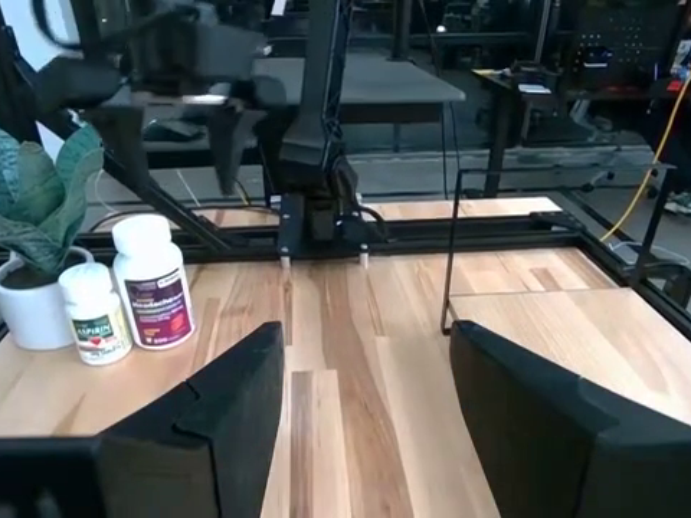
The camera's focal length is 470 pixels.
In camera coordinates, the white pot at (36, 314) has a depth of 0.454m.
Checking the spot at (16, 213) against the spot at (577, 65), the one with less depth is the spot at (16, 213).
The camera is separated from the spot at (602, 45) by 2.042m.
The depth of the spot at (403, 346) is 0.487m.
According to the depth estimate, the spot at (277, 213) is 0.744m from the camera.
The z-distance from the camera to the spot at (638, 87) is 2.109m.
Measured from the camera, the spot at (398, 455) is 0.370m away.
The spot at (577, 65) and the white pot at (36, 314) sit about 2.283m from each other.
